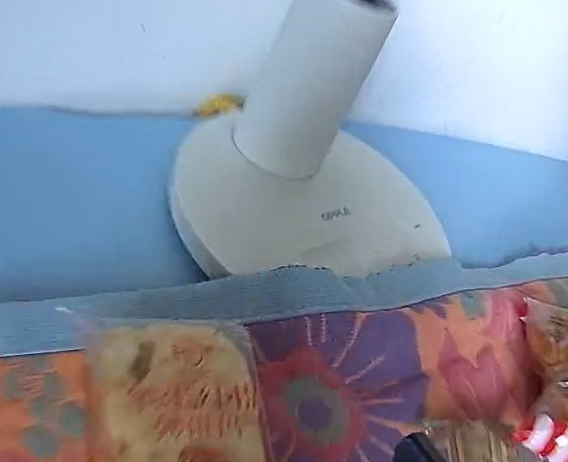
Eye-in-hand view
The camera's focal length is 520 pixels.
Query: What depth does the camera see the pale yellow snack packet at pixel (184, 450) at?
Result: 0.125 metres.
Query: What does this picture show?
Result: It shows a white round-based object with a thick tube resting against a blue and white background, behind a bright floral cloth with packaged items on it.
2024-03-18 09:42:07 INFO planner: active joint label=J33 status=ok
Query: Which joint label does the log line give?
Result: J33
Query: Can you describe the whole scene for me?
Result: A white object with a round base and a wide tube leans at a tilt in front of a blue surface and a white wall. In front of it is a floral fabric in orange, purple and pink with a blue-grey border. A clear packet with red printing lies on the fabric, and more packaging is partly visible at the right edge.
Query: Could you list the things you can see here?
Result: There is a white round base with a thick tube, a clear packet with something pale yellow inside, a colourful floral cloth with a blue-grey edge, a small yellow item, and some partly visible wrapped items on the right.
